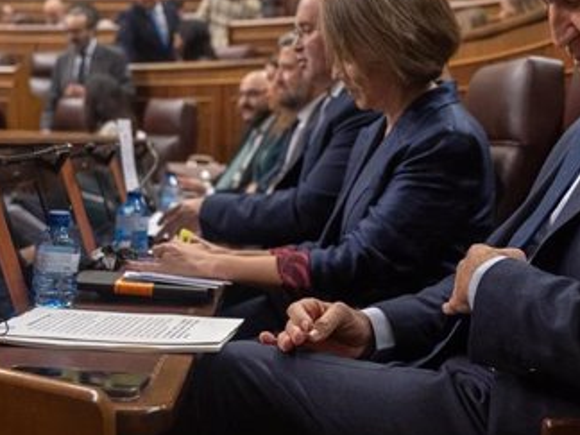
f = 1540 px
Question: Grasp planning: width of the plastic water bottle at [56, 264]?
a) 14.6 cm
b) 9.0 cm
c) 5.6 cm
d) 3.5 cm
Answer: c

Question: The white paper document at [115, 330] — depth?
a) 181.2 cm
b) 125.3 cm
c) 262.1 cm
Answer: a

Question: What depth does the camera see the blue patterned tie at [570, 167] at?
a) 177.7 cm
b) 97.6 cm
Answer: a

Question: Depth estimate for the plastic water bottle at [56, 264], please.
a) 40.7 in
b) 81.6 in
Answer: b

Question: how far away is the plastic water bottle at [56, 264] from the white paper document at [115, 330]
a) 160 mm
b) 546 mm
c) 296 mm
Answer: c

